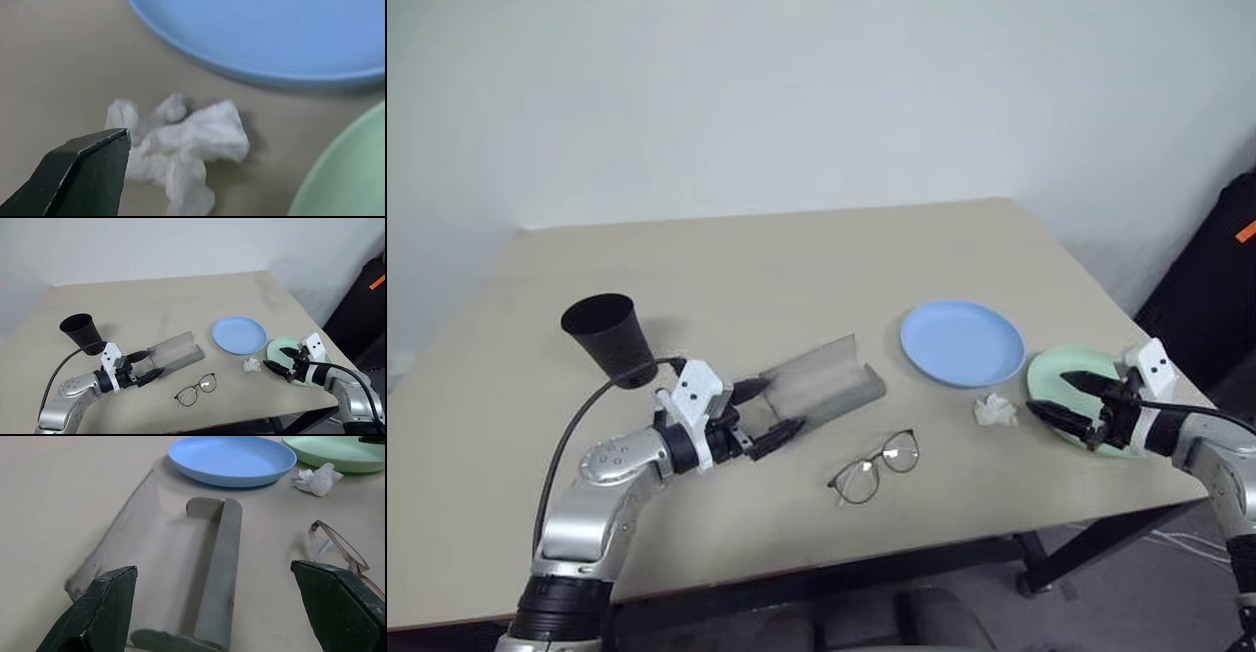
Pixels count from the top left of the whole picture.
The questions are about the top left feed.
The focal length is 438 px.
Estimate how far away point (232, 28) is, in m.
0.217
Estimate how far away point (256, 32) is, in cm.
21.5
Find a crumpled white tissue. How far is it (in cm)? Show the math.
Position in the image: (177, 153)
Endpoints: (138, 181), (211, 105)
Span in the image = √((211 - 138)² + (181 - 105)²) = 105 px
Real span ≈ 4.1 cm
Depth = focal length × real span / span in the image = 438 × 4.1 / 105 = 17.1 cm
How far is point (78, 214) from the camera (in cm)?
7.3
